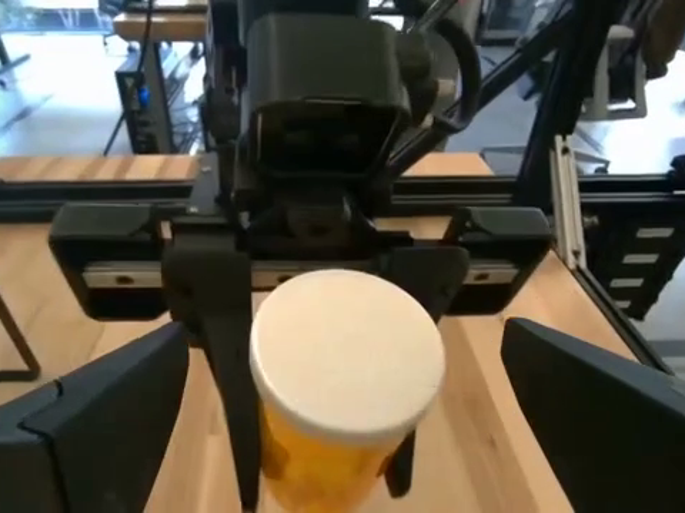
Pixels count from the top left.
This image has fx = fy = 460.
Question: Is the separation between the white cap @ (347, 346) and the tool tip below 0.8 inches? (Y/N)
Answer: Y

